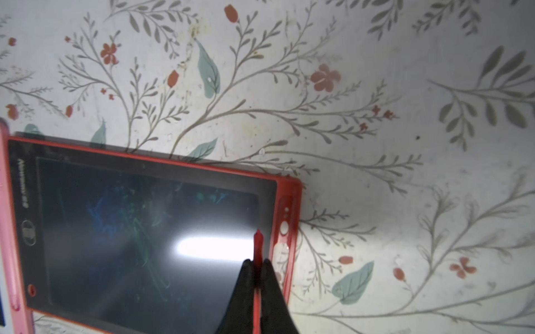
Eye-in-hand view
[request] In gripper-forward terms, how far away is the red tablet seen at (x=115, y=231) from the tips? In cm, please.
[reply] 4.1
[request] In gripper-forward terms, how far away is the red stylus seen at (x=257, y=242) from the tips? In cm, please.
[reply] 0.9
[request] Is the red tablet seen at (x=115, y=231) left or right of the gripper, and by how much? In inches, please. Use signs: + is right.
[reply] -4.3
